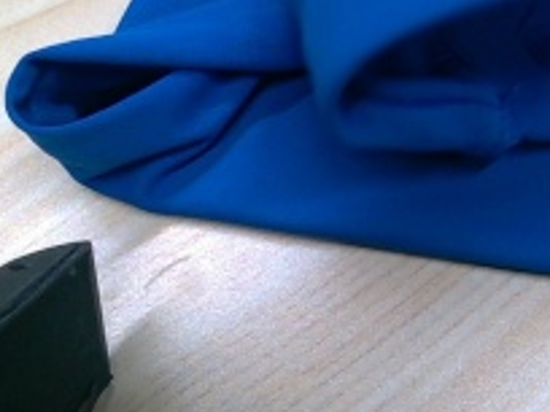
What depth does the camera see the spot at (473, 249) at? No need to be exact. approx. 0.10 m
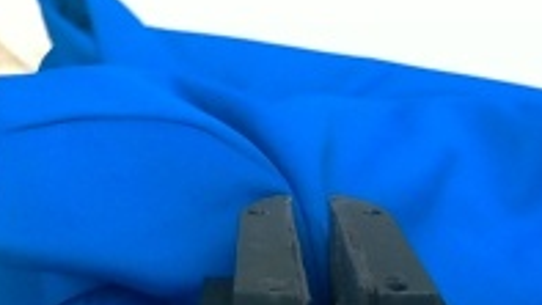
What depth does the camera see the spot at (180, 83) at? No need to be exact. approx. 0.15 m
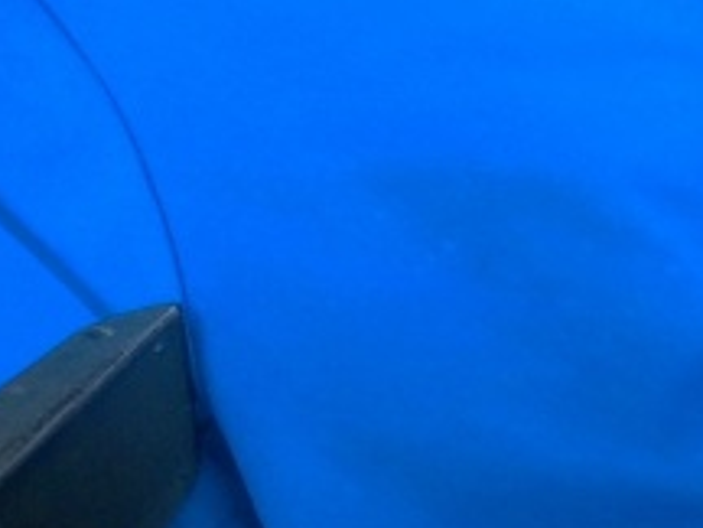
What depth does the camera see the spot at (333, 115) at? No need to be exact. approx. 0.11 m
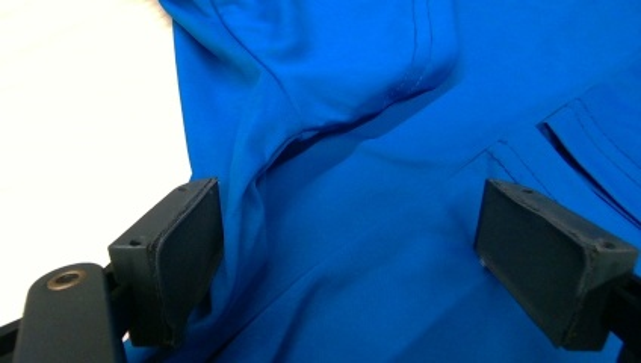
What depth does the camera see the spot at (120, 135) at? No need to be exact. approx. 0.14 m
